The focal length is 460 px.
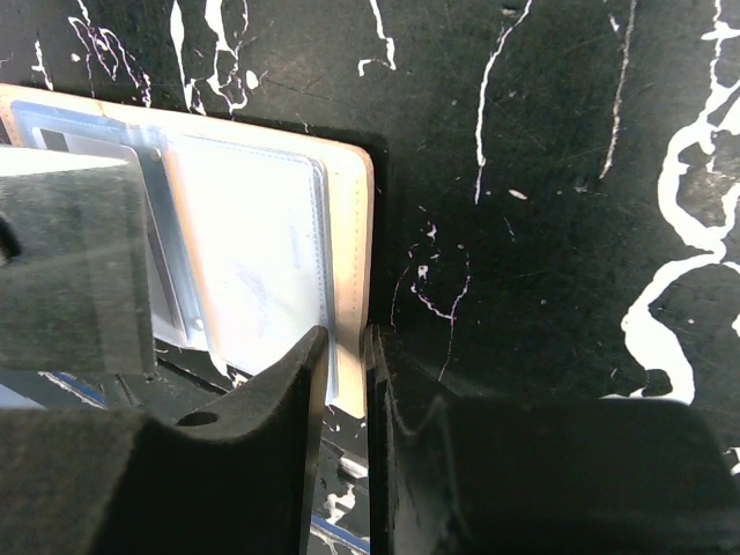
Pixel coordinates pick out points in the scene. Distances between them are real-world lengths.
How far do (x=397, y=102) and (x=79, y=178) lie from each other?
103 millimetres

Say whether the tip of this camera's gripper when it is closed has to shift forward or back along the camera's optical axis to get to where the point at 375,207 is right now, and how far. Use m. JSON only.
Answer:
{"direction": "back", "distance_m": 0.018}

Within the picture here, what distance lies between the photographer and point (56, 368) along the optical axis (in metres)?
0.160

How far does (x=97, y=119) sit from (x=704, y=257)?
0.595 feet

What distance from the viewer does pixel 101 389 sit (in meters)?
0.284

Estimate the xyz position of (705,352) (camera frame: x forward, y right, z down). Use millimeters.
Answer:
(112, 83, 17)

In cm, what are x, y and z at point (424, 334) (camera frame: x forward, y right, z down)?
(14.7, 1.7, 1.7)

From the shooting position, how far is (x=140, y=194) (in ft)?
0.501

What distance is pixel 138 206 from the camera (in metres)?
0.154

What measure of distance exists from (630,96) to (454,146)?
1.52 inches

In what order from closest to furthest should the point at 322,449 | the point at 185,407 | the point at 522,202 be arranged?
the point at 522,202 < the point at 322,449 < the point at 185,407

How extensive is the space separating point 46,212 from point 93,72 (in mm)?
51

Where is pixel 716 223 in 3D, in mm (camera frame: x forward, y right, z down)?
(97, 75, -13)

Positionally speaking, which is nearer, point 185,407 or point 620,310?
point 620,310

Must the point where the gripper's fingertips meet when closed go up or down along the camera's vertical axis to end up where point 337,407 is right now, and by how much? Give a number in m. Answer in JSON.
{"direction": "down", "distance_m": 0.035}

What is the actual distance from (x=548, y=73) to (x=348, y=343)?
0.096m

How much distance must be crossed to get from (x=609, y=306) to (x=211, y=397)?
0.626ft

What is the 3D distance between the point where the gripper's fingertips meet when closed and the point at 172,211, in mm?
72

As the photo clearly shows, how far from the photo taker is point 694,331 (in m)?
0.111

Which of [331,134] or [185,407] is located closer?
[331,134]

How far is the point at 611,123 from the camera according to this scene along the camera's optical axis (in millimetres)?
96

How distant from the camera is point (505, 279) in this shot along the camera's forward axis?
0.411 ft

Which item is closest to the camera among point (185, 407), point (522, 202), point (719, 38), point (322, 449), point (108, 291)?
point (719, 38)

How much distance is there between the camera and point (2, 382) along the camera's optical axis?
0.354 metres

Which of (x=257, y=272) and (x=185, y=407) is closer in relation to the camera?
(x=257, y=272)

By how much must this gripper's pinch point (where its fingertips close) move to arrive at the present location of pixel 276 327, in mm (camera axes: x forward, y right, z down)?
(14, -26, 0)

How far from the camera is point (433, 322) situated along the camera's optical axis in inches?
5.64
